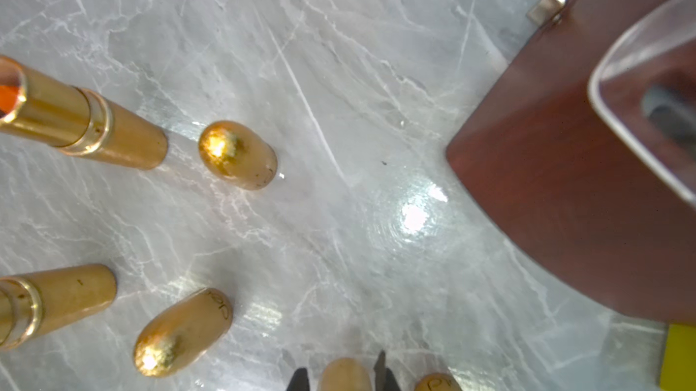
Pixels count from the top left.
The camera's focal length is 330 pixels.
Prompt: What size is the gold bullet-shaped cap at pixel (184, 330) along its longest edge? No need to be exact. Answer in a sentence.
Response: The physical length of the gold bullet-shaped cap at pixel (184, 330) comes to roughly 4 centimeters.

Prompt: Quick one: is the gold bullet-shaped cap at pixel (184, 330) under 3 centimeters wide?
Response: Yes

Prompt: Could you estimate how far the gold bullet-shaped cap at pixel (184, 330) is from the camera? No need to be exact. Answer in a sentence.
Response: The gold bullet-shaped cap at pixel (184, 330) appears at a camera distance of 10 centimeters.

